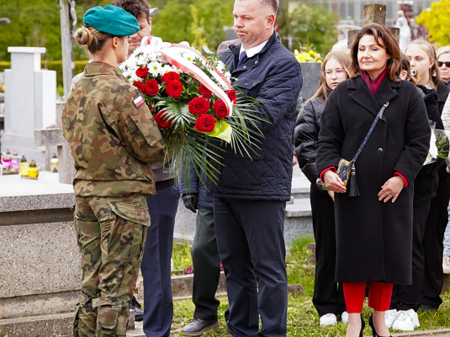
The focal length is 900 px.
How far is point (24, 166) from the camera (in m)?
12.934
